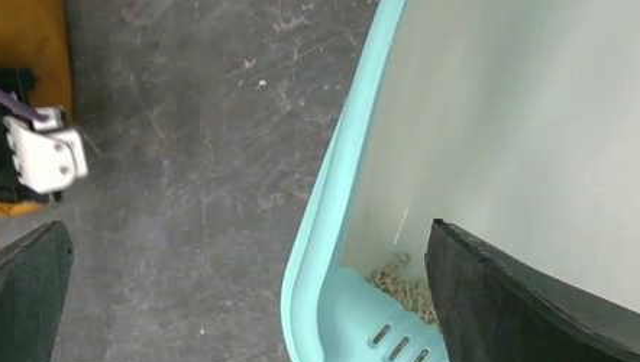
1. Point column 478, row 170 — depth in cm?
roughly 46.3 centimetres
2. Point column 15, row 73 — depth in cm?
roughly 50.5 centimetres
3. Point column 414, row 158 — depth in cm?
roughly 47.8 centimetres
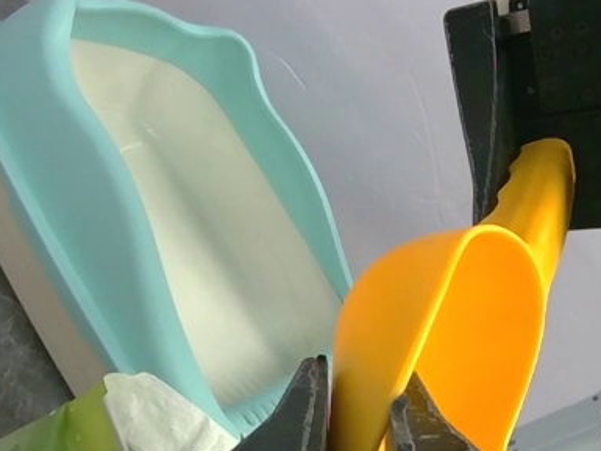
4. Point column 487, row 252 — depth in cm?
roughly 17.7 centimetres
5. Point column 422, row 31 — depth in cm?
roughly 76.3 centimetres
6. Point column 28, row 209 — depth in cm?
roughly 51.5 centimetres
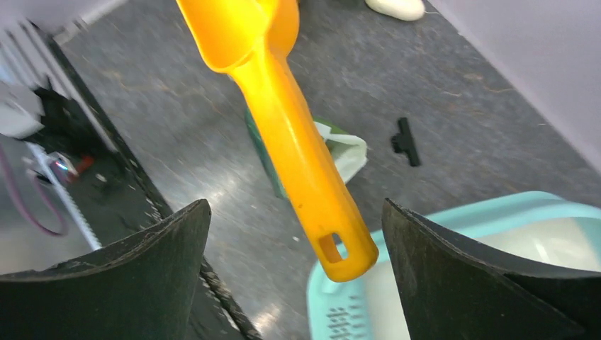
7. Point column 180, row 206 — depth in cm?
roughly 57.4 centimetres
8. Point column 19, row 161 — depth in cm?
roughly 58.4 centimetres
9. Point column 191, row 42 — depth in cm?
roughly 64.8 centimetres
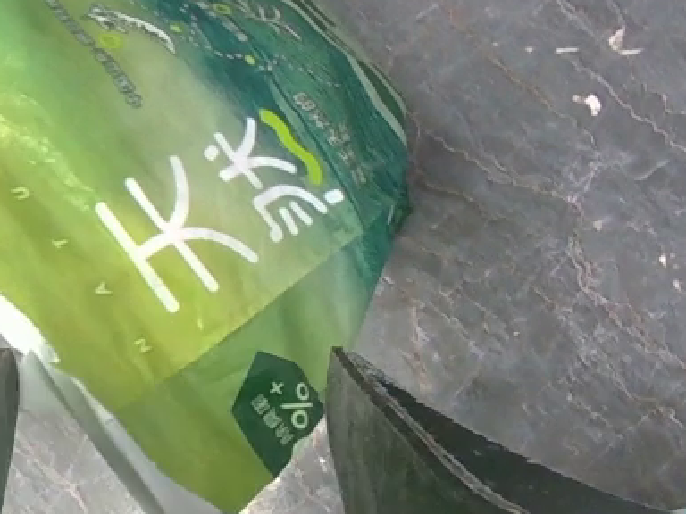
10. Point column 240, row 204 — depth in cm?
roughly 17.6 centimetres
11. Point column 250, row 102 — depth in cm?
roughly 19.2 centimetres
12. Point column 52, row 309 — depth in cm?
roughly 14.3 centimetres
